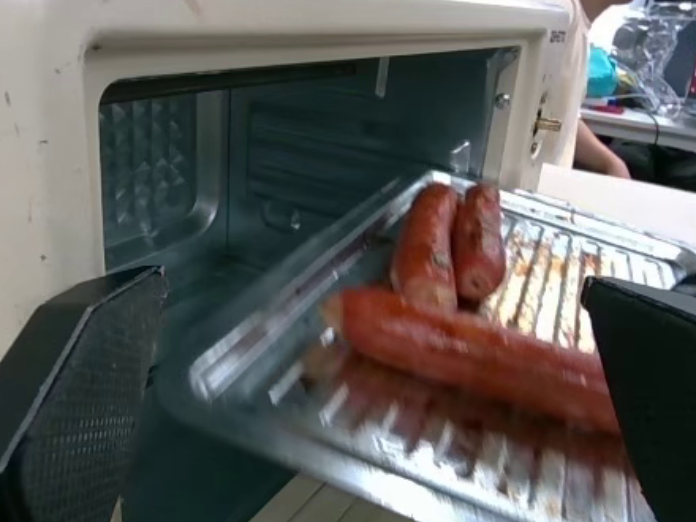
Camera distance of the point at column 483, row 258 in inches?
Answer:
10.0 inches.
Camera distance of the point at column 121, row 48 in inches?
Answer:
4.1 inches.
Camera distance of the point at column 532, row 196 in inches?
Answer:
14.2 inches.
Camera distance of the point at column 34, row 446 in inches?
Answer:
2.3 inches.
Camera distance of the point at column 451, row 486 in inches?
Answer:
6.1 inches.
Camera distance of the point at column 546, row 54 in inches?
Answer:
14.2 inches.
